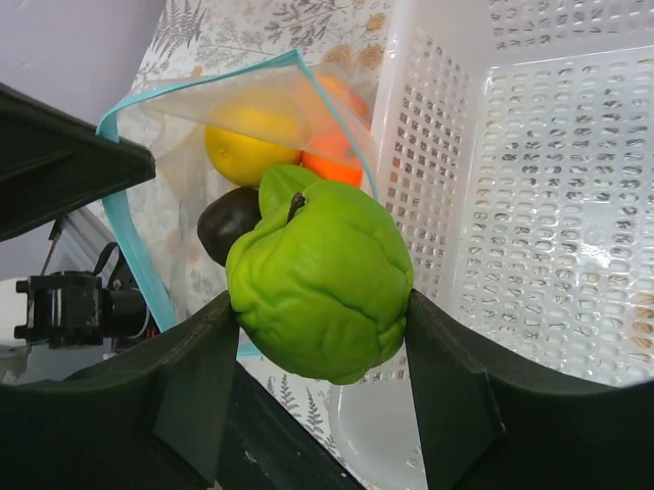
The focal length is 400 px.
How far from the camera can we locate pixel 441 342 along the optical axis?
99 millimetres

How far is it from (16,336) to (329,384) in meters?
0.313

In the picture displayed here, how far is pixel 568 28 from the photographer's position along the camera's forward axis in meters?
0.283

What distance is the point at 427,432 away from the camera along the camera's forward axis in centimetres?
11.5

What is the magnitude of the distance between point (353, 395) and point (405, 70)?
0.705 ft

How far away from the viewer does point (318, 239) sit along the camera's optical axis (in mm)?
117

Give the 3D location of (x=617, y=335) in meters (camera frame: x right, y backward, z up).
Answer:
(0.193, -0.263, -0.057)

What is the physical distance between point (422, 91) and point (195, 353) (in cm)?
25.3

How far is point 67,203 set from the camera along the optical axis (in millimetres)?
187

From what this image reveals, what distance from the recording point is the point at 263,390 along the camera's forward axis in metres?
0.418

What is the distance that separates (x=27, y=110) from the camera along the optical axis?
0.165 m

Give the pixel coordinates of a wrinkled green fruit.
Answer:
(322,281)

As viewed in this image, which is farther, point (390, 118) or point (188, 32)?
point (188, 32)

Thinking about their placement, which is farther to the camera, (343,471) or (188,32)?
(188,32)

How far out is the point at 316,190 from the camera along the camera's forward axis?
0.133m

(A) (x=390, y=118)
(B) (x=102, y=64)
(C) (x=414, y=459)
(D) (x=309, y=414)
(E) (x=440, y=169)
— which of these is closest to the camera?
(C) (x=414, y=459)

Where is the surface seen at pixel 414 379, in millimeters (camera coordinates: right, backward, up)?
(29, -132, -43)

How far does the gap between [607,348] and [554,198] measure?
4.32 inches
